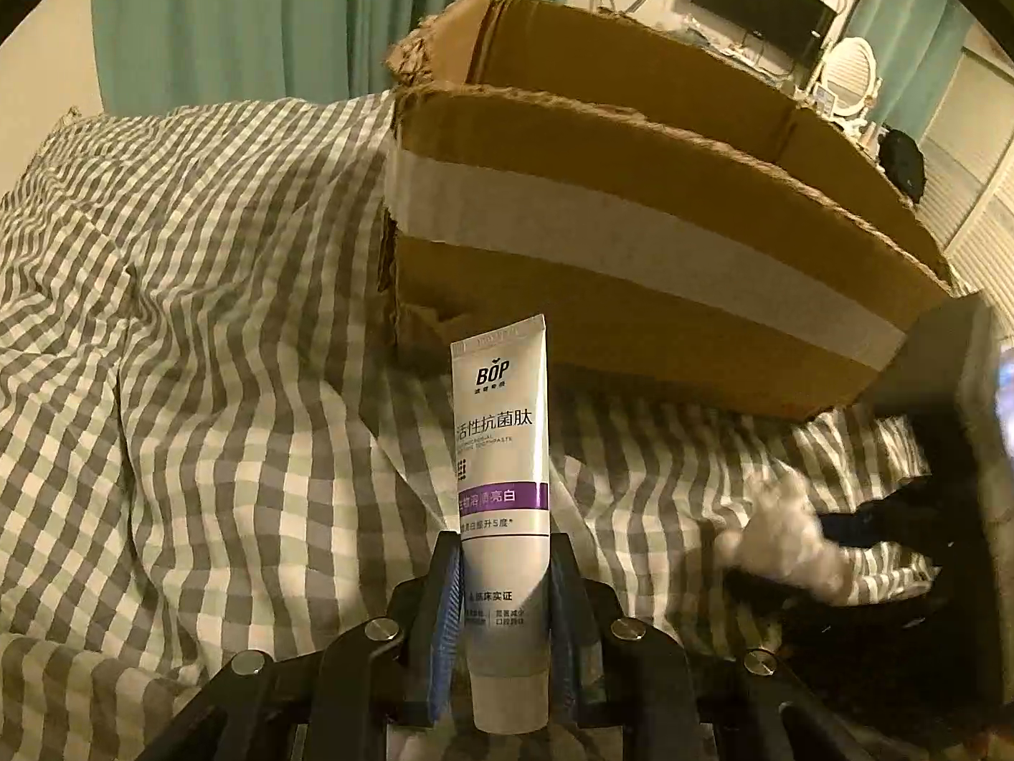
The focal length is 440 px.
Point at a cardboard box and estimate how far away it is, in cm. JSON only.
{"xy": [626, 246], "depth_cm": 11.6}
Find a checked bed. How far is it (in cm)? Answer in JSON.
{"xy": [160, 389], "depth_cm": 15.4}
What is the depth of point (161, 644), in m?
0.110
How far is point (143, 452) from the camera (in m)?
0.138
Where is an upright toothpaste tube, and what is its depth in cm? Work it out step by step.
Position in the image: (502, 447)
Edge pixels: (459, 525), (550, 524)
Size in pixels = sqrt((550 - 459)^2 + (525 - 524)^2) = 91 px
Actual size ≈ 2.3 cm
Depth = focal length * actual size / size in pixels = 440 * 2.3 / 91 = 11.1 cm
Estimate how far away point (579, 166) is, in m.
0.093
